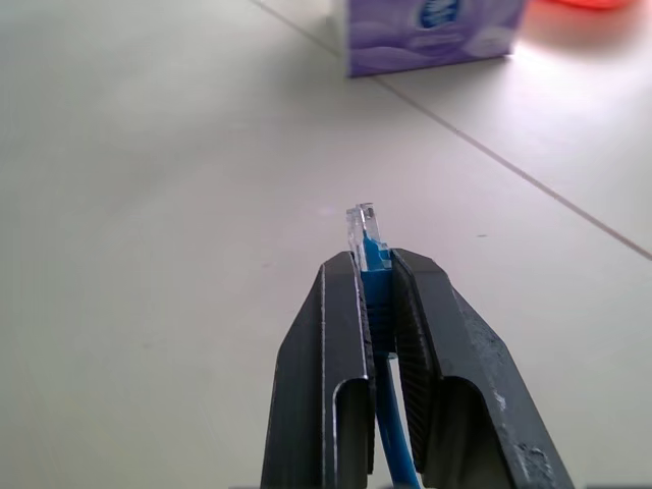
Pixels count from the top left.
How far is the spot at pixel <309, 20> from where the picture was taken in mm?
about 351 mm
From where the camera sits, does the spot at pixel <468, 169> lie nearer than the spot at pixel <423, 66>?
yes
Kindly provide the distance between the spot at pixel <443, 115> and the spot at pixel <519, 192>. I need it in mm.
about 77 mm
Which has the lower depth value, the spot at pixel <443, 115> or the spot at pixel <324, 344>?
the spot at pixel <324, 344>
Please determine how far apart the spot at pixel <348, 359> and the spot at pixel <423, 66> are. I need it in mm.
about 292 mm
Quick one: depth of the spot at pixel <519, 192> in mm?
about 233 mm
